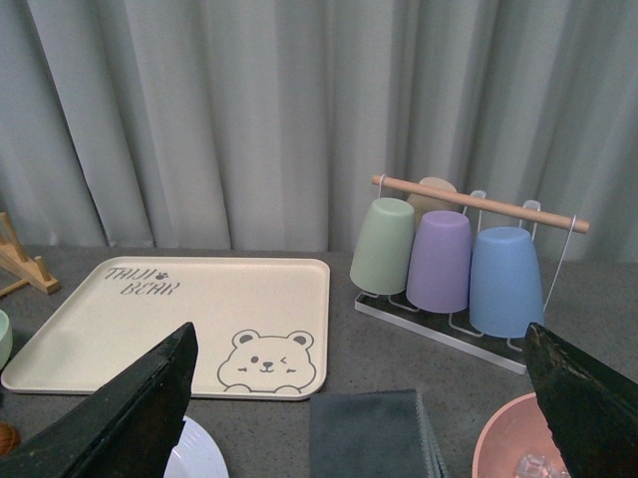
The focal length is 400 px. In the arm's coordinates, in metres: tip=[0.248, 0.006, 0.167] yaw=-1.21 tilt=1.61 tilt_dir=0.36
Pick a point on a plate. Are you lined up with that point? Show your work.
Plate: at (195, 457)
Spot straight below the gripper: below the image
Offset right in the image ≈ -0.125 m
Offset up in the image ≈ 0.142 m
Image right, in the arm's axes = (cos(yaw), sin(yaw)) = (cos(-1.21), sin(-1.21)) = (0.353, -0.936)
Image up, in the arm's axes = (-sin(yaw), cos(yaw)) = (0.936, 0.353)
Move = offset right × image right + offset up × image up = -0.125 × (0.353, -0.936) + 0.142 × (0.936, 0.353) = (0.089, 0.167) m
Goal = tip + move = (0.248, 0.006) + (0.089, 0.167) = (0.337, 0.173) m
Distance to move = √(0.089² + 0.167²) = 0.189 m
Lined up (within 0.02 m)? 0.189 ≥ 0.02, so no
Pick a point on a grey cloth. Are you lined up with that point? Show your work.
Grey cloth: at (377, 433)
Spot straight below the gripper: below the image
Offset right in the image ≈ 0.040 m
Offset up in the image ≈ 0.177 m
Image right, in the arm's axes = (cos(yaw), sin(yaw)) = (cos(-1.21), sin(-1.21)) = (0.353, -0.936)
Image up, in the arm's axes = (-sin(yaw), cos(yaw)) = (0.936, 0.353)
Move = offset right × image right + offset up × image up = 0.040 × (0.353, -0.936) + 0.177 × (0.936, 0.353) = (0.180, 0.025) m
Goal = tip + move = (0.248, 0.006) + (0.180, 0.025) = (0.428, 0.031) m
Distance to move = √(0.180² + 0.025²) = 0.182 m
Lined up (within 0.02 m)? 0.182 ≥ 0.02, so no
